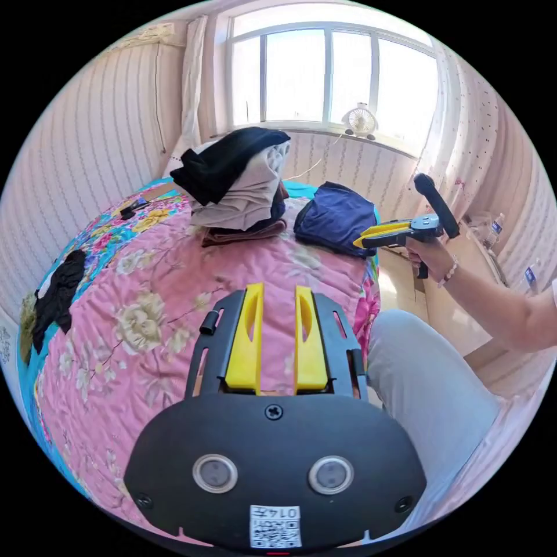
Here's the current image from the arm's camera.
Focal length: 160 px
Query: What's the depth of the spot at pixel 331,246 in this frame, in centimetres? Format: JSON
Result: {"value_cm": 48.5}
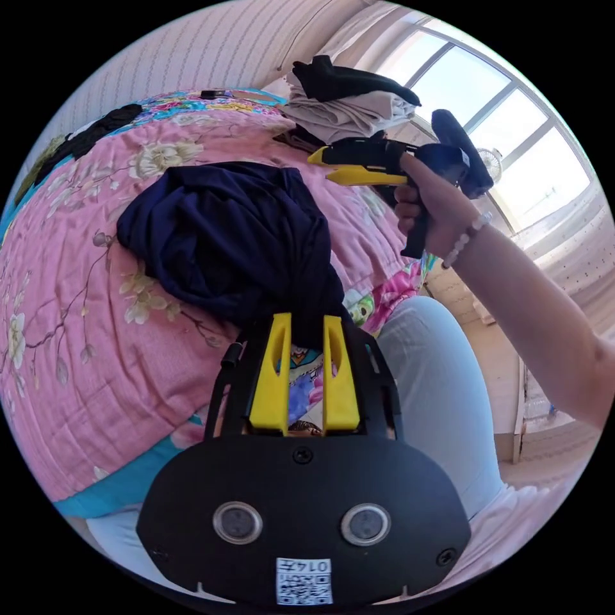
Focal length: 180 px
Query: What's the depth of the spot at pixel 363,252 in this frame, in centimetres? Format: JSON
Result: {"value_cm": 29.2}
